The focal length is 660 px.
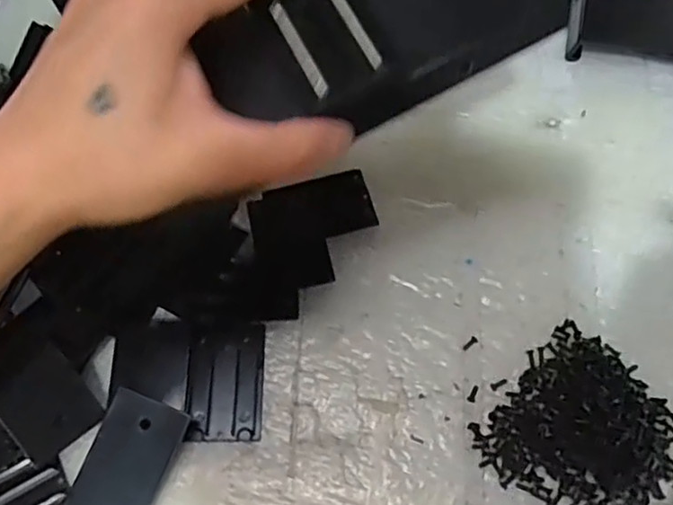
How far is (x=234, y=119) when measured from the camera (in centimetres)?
22.1

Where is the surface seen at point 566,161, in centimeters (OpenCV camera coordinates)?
(12.5, -4.9, 35.8)

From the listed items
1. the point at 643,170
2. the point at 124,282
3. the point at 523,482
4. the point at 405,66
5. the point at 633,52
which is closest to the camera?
the point at 405,66

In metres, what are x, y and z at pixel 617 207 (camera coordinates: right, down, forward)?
(0.145, -0.023, 0.343)

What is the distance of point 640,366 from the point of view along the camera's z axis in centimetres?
30.3

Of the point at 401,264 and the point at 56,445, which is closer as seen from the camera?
the point at 56,445

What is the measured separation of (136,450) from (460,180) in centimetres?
21.1

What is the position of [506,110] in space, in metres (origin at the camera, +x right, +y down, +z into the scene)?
(0.096, -0.081, 0.375)

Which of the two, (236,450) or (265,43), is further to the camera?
(236,450)

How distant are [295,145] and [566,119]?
213 mm

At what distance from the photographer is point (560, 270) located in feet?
1.080

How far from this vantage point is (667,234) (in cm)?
33.4

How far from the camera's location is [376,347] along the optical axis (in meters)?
0.313

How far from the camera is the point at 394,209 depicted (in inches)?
13.69

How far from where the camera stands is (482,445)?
0.292 metres

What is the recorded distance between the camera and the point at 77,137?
0.203m

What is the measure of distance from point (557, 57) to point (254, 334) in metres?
0.244

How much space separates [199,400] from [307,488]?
0.063 m

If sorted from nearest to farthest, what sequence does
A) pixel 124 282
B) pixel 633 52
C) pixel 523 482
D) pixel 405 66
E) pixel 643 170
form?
pixel 405 66, pixel 523 482, pixel 124 282, pixel 643 170, pixel 633 52

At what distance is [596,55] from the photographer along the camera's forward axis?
391 millimetres

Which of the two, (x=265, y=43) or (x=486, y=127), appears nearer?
(x=265, y=43)

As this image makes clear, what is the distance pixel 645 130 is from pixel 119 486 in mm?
322

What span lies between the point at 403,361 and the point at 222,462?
95 millimetres
